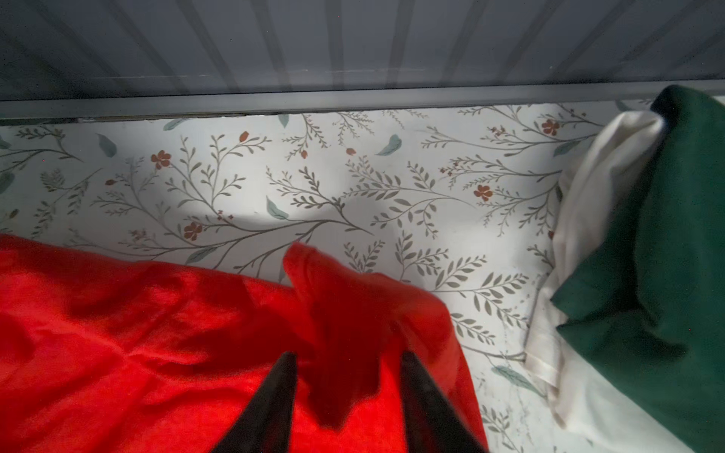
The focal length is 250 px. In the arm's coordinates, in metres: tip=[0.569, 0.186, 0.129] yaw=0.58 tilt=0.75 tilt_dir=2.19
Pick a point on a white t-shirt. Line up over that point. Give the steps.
White t-shirt: at (588, 219)
Where the gripper would land: (352, 331)
Offset right in the image ≈ 0.174 m
Offset up in the image ≈ 0.075 m
Image right, in the arm's axes = (cos(yaw), sin(yaw)) = (cos(0.58), sin(0.58)) = (0.836, 0.548)
Image up, in the arm's axes = (-sin(yaw), cos(yaw)) = (-0.548, 0.836)
Move = offset right × image right + offset up × image up = 0.174 × (0.836, 0.548) + 0.075 × (-0.548, 0.836) = (0.104, 0.158) m
Target = tip + move = (0.569, 0.186) + (0.104, 0.158) = (0.673, 0.344) m
Distance to move = √(0.104² + 0.158²) = 0.189 m
Lined up already (within 0.02 m)? 0.189 ≥ 0.02, so no
